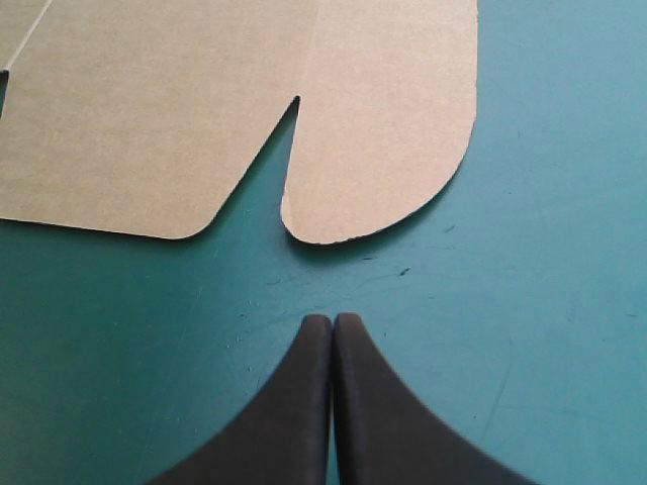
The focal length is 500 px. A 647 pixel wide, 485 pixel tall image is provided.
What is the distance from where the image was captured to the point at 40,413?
0.21m

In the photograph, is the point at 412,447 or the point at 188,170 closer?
the point at 412,447

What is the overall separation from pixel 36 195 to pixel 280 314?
0.14m

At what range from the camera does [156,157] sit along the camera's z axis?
26.4cm

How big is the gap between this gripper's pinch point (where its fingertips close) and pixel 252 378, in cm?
10.1

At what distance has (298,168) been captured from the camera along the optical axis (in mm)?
254

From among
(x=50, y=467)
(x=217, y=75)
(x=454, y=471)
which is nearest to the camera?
(x=454, y=471)

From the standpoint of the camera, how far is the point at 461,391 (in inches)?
8.07

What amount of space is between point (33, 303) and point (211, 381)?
0.309ft

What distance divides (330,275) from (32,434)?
0.456 feet

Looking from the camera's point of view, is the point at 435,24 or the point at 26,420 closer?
the point at 26,420

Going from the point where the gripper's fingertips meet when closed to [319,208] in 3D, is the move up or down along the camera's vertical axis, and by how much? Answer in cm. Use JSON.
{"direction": "up", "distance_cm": 3.7}

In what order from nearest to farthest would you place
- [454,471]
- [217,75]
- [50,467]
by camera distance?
[454,471] < [50,467] < [217,75]

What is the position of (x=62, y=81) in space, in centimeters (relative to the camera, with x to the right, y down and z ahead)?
(-14.9, -7.9, 28.9)

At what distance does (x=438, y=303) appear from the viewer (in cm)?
22.1

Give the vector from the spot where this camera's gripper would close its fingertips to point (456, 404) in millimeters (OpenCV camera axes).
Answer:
(53, 43, 80)

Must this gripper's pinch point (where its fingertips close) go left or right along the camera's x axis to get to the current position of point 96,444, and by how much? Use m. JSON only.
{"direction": "left", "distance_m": 0.093}

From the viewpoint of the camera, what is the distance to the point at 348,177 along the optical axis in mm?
250

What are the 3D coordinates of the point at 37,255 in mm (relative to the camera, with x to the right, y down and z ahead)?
(-138, 17, 244)

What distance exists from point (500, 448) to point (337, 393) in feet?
0.42

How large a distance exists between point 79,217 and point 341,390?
202mm

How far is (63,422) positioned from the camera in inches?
8.16

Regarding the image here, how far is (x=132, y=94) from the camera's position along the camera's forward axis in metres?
0.28

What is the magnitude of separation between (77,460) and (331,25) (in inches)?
10.03

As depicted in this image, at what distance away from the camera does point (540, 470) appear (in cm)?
19.1

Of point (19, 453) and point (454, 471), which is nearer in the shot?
point (454, 471)

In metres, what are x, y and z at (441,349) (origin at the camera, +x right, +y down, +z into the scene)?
(0.050, 0.055, 0.212)
